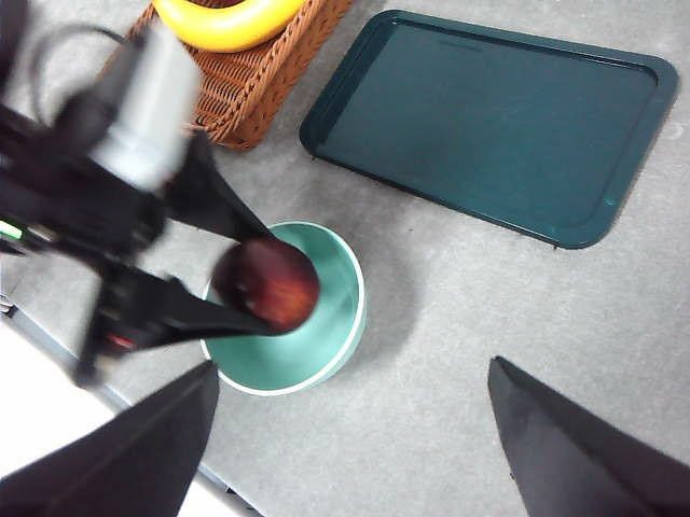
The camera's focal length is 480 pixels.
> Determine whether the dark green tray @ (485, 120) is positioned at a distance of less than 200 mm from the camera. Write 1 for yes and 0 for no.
0
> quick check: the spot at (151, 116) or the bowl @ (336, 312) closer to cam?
the spot at (151, 116)
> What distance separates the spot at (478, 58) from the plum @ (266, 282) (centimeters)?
27.8 cm
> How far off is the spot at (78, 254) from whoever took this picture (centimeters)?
21.5 cm
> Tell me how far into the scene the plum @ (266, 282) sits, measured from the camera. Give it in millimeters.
271 mm
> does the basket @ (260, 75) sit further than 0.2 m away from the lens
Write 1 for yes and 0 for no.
1
